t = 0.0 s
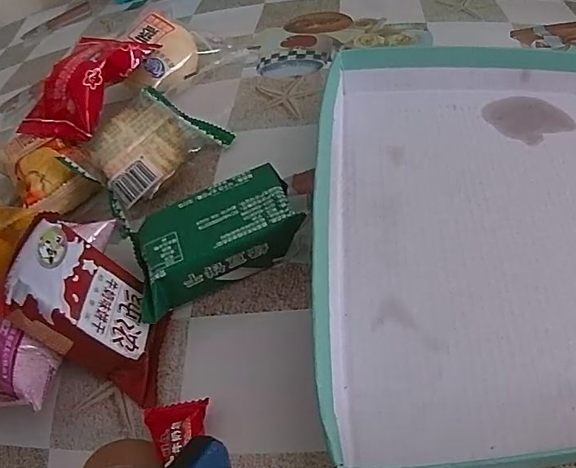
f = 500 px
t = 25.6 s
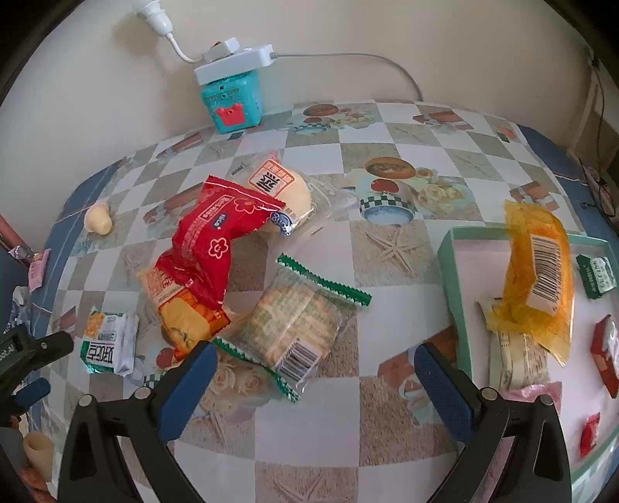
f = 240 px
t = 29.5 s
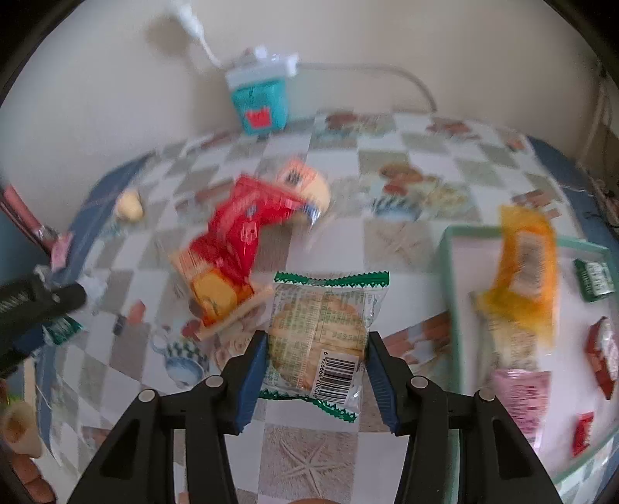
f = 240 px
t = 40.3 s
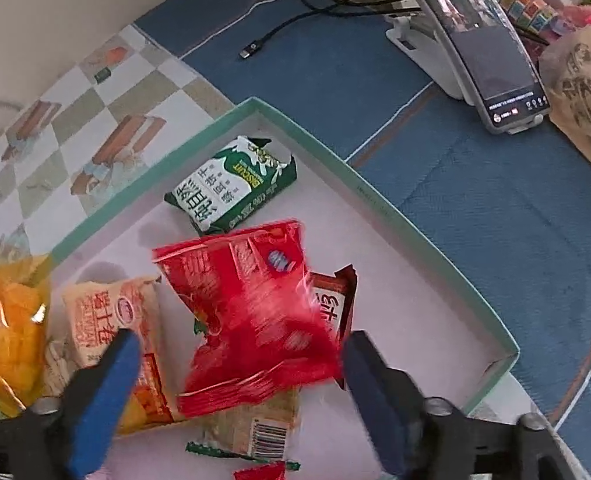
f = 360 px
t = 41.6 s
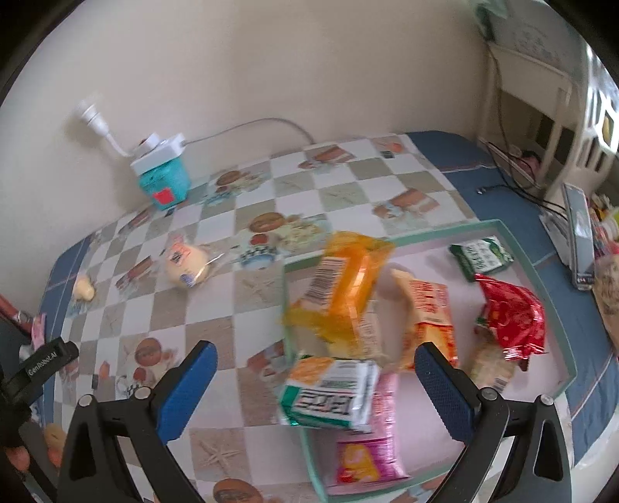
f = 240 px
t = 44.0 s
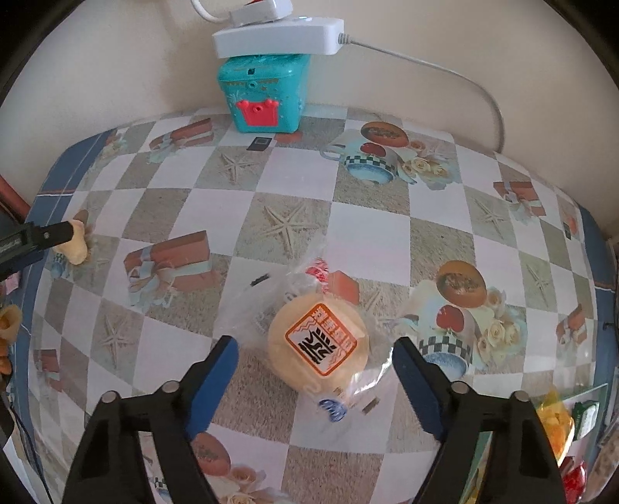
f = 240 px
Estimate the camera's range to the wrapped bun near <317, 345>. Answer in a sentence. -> I'd say 4.3in.
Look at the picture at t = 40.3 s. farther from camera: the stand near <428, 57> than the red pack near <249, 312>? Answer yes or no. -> yes
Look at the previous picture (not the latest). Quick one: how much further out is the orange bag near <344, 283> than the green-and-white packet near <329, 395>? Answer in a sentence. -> It's 1.4in farther away.
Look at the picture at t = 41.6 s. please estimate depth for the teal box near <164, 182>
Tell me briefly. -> 13.9in or so.
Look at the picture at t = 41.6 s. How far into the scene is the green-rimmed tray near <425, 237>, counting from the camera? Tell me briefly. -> 9.8in from the camera.
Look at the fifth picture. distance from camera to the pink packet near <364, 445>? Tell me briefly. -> Estimated at 5.3in.
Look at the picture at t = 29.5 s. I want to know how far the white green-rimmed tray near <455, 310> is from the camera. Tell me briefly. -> Estimated at 5.5in.
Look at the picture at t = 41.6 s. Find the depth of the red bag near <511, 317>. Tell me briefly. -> Maybe 6.0in.
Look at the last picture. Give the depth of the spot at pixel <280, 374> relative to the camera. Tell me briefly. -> 4.5in from the camera.
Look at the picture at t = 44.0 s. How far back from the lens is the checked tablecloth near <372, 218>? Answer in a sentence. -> The camera is 7.2in from the checked tablecloth near <372, 218>.
